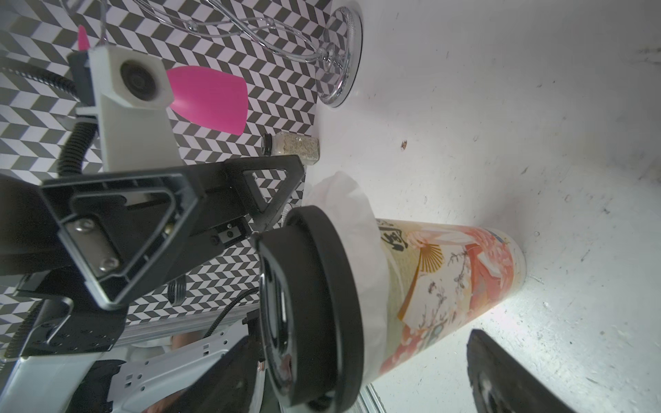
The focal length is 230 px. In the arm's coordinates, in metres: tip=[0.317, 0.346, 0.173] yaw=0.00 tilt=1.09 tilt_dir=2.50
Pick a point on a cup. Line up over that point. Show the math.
Cup: at (447, 278)
Going straight down, the gripper lands at: (499, 297)
Error right in the image ≈ 0.014 m (measured parallel to the ground, though from here the point appears left of the landing spot)
Error up in the image ≈ 0.022 m
Image right, in the arm's axes = (cos(yaw), sin(yaw)) = (cos(0.00), sin(0.00)) = (1.000, 0.000)
Image up, in the arm's axes = (-sin(yaw), cos(yaw)) = (0.000, 1.000)
Move = error right · image right + error up · image up = 0.014 · (1.000, 0.000) + 0.022 · (0.000, 1.000) = (0.014, 0.022) m
Target = tip + move = (0.317, 0.346) + (0.014, 0.022) = (0.331, 0.368) m
Distance to move = √(0.014² + 0.022²) = 0.026 m
Lined up before the move (within 0.02 m)? 0.026 ≥ 0.02, so no
